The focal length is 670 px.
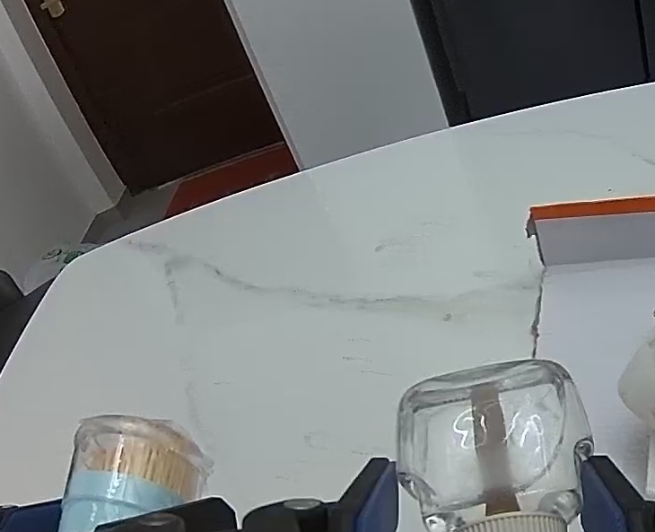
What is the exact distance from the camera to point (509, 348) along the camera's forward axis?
0.39 meters

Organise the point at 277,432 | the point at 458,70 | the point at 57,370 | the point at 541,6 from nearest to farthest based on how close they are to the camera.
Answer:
1. the point at 277,432
2. the point at 57,370
3. the point at 541,6
4. the point at 458,70

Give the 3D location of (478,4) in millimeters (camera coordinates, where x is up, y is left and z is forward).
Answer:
(514, -274, 1226)

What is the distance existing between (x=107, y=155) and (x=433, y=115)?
1.57m

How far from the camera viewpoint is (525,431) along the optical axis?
125 mm

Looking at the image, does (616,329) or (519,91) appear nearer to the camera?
(616,329)

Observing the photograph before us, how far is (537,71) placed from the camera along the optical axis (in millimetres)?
1298

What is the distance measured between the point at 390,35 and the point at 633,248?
3.224 ft

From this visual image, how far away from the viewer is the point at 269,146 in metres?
2.40

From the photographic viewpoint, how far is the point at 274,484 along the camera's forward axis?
15.06 inches

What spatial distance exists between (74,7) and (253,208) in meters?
1.92

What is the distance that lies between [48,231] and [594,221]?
213.6 cm

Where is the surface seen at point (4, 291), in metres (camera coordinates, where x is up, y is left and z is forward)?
(-0.041, 0.721, 1.371)

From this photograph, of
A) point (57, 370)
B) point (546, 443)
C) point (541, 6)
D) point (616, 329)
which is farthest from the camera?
point (541, 6)

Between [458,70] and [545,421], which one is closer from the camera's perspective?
[545,421]

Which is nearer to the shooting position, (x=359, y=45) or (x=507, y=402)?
(x=507, y=402)

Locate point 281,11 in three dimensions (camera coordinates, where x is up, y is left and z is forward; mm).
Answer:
(496, 108, 1260)

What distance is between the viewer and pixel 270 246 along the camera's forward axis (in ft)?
1.94

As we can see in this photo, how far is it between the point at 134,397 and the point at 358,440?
0.21m

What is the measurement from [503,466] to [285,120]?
1.33m

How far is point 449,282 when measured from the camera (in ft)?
1.51

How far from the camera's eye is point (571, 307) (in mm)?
392

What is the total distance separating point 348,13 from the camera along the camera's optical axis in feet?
4.10
